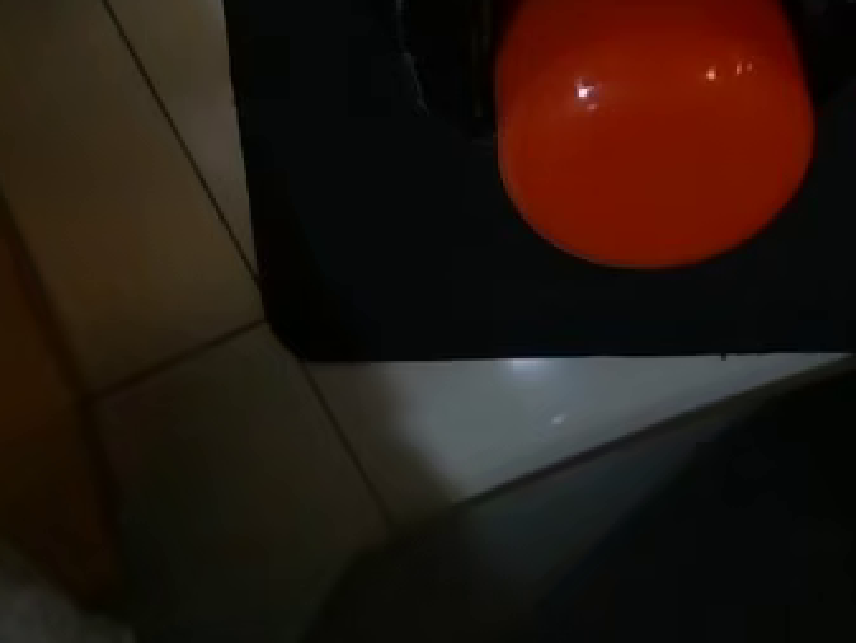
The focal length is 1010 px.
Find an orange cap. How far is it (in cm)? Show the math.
Location: (648, 80)
Endpoints: (497, 61), (797, 49)
Span in pixels = sqrt((797 - 497)**2 + (61 - 49)**2) = 300 px
True span ~ 2.2 cm
Distance from the camera = focal length * true span / span in pixels = 1010 * 2.2 / 300 = 7.4 cm
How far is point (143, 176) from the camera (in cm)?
76.8
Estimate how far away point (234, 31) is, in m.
0.73
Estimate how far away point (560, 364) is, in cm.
77.0
